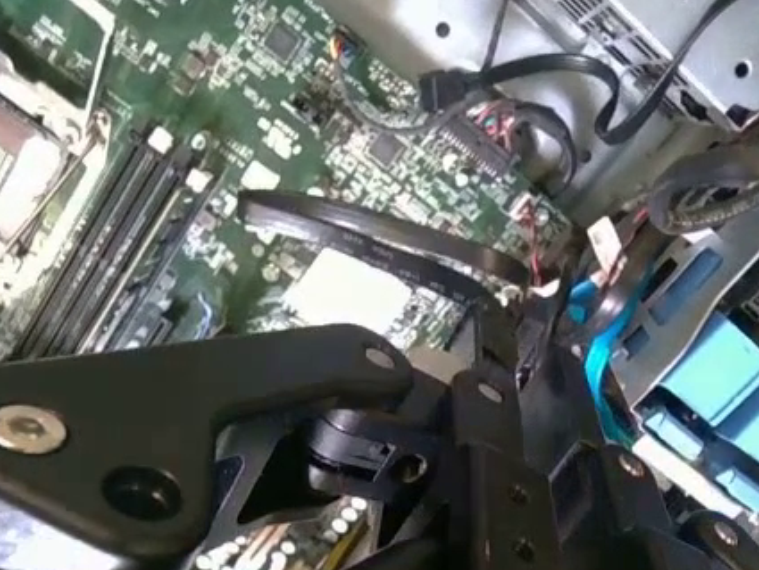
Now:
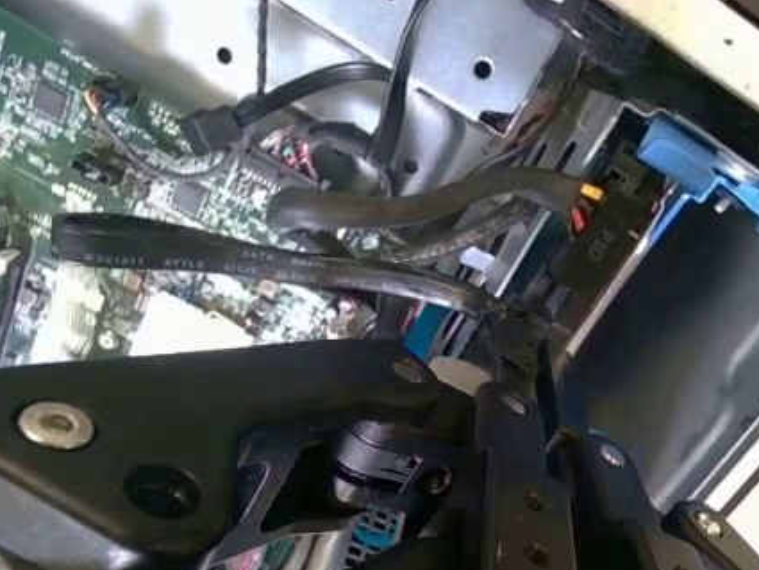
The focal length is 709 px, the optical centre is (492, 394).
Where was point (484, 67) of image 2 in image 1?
[744, 68]
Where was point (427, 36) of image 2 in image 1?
[708, 33]
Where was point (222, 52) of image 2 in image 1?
[441, 27]
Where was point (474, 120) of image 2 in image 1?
[720, 112]
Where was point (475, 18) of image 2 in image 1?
[748, 27]
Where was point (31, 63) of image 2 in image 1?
[273, 6]
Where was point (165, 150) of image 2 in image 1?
[374, 104]
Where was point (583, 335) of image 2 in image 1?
out of view
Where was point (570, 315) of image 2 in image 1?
out of view
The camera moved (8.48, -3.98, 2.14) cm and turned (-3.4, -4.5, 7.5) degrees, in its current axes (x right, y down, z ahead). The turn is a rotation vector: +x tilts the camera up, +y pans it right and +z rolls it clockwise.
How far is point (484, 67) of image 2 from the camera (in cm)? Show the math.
Same point in image 1: (744, 68)
Lens distortion: small
Without the rotation = (744, 68) rotated by (3.4, 4.5, -7.5) degrees = (767, -31)
Parallax in x = 767 - 484 = 283 px
Pixels from centre = 767 - 492 = 275 px
Depth = (focal length × move right - pixels from centre × move ahead) / parallax = (709 × 8.48 - 275 × 2.14) / 283 = (6012.32 - 588.5) / 283 = 5423.82 / 283 = 19.2 cm
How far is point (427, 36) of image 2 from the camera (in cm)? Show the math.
Same point in image 1: (708, 33)
Lens distortion: small
Without the rotation = (708, 33) rotated by (3.4, 4.5, -7.5) degrees = (724, -63)
Parallax in x = 724 - 427 = 297 px
Pixels from centre = 724 - 492 = 232 px
Depth = (focal length × move right - pixels from centre × move ahead) / parallax = (709 × 8.48 - 232 × 2.14) / 297 = (6012.32 - 496.48) / 297 = 5515.84 / 297 = 18.6 cm
